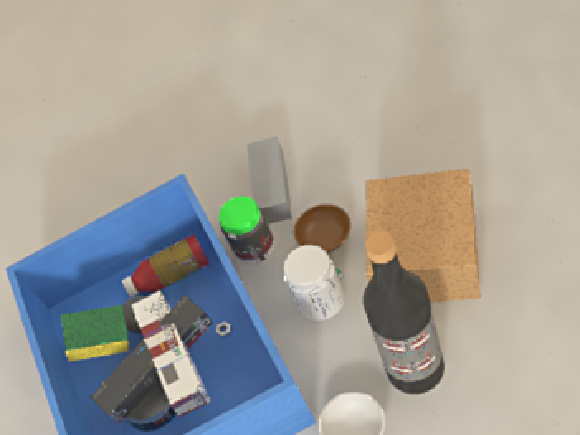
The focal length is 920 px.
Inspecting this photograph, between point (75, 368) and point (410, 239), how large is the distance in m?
0.53

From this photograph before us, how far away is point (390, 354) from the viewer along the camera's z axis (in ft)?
3.69

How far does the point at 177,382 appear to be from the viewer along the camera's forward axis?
3.890ft

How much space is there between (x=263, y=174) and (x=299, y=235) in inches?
4.72

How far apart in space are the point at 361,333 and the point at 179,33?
0.74 m

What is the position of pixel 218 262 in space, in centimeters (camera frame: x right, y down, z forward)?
(-10.8, 6.8, 140.2)

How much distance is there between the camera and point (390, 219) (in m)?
1.27

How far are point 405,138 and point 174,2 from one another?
1.956ft

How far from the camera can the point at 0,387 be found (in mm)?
1367

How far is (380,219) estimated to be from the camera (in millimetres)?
1273

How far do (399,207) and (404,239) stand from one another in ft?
0.17

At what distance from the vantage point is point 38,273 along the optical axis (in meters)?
1.36

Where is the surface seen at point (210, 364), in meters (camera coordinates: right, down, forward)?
(-0.113, 0.209, 1.300)

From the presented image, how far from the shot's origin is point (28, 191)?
5.231 ft

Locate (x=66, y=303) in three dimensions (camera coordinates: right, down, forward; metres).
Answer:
(-0.350, 0.134, 1.426)

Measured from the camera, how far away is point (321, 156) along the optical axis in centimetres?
147.9

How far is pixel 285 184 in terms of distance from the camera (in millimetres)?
1423
